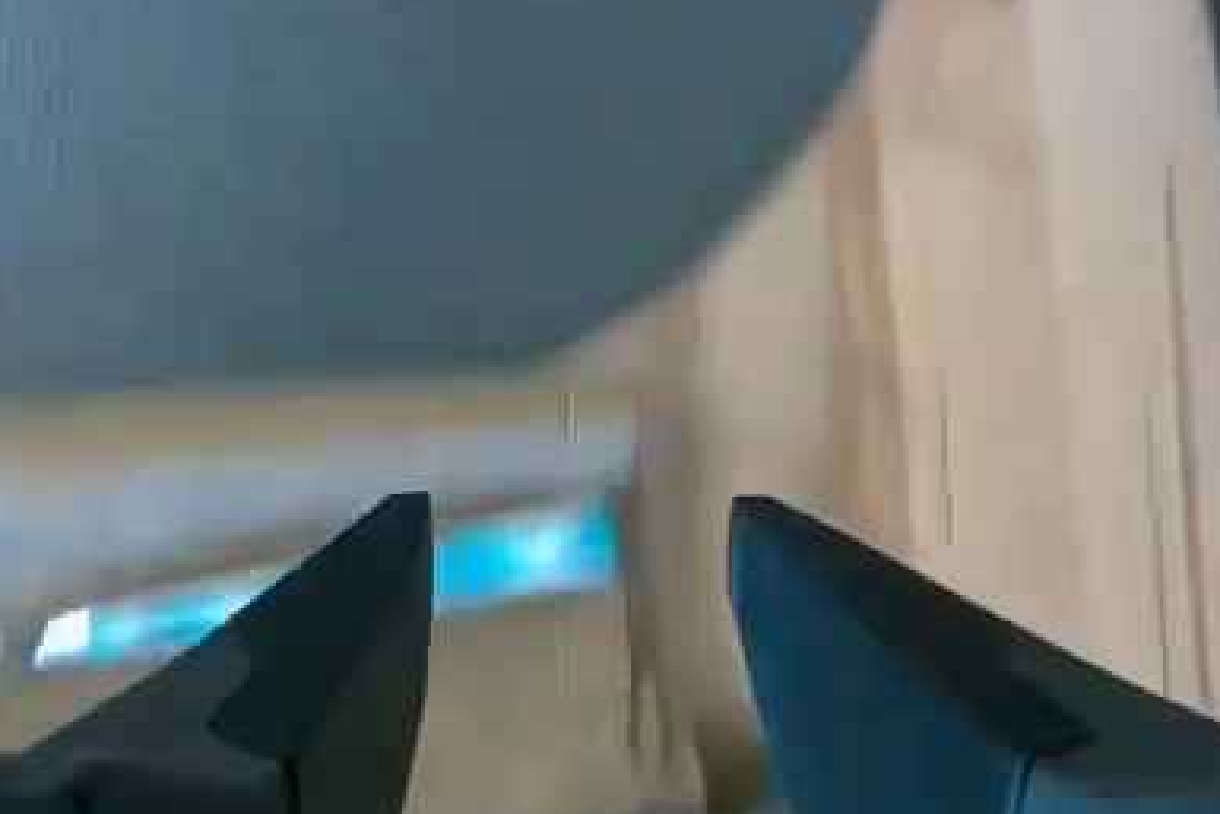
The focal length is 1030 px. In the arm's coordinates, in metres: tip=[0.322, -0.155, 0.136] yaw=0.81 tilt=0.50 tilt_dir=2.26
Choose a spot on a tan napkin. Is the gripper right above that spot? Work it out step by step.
Tan napkin: at (99, 574)
Spot straight below the gripper: (498, 529)
Error right in the picture ≈ -0.091 m
Error up in the picture ≈ -0.010 m
Picture right, in the arm's axes = (cos(yaw), sin(yaw)) = (cos(0.81), sin(0.81)) = (0.689, 0.724)
Picture up, in the arm's axes = (-sin(yaw), cos(yaw)) = (-0.724, 0.689)
Move = error right × picture right + error up × picture up = -0.091 × (0.689, 0.724) + (-0.010) × (-0.724, 0.689) = (-0.055, -0.073) m
Goal = tip + move = (0.322, -0.155) + (-0.055, -0.073) = (0.267, -0.228) m
Distance to move = √((-0.055)² + (-0.073)²) = 0.091 m
Lined up (within 0.02 m)? 0.091 ≥ 0.02, so no
